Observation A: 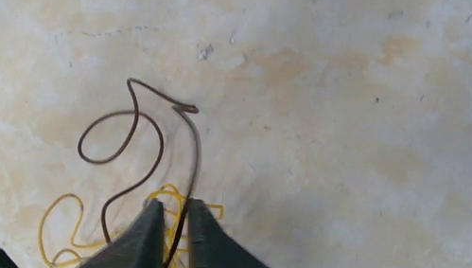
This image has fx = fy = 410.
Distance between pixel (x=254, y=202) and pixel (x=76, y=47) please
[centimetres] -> 13.5 centimetres
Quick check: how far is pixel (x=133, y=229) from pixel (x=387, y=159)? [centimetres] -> 11.7 centimetres
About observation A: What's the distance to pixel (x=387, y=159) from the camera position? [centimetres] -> 17.9 centimetres
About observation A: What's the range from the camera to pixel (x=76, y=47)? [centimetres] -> 22.9 centimetres
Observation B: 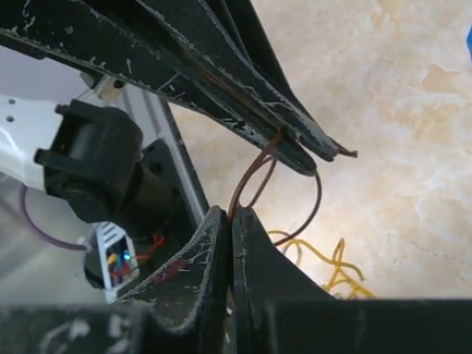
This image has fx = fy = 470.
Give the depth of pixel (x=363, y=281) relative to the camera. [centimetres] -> 35.8 centimetres
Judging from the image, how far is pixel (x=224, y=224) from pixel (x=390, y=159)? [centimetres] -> 30.1 centimetres
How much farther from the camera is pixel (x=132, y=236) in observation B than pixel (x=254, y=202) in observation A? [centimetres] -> 28.8 centimetres
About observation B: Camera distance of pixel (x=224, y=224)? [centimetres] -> 12.7 centimetres
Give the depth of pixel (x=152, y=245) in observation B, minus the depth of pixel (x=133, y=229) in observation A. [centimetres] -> 36.4 centimetres
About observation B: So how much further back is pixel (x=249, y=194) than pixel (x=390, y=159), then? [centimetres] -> 6.4 centimetres
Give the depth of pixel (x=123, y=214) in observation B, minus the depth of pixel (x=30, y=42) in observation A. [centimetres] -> 19.9 centimetres
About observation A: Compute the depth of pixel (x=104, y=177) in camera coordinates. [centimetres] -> 21.7 centimetres
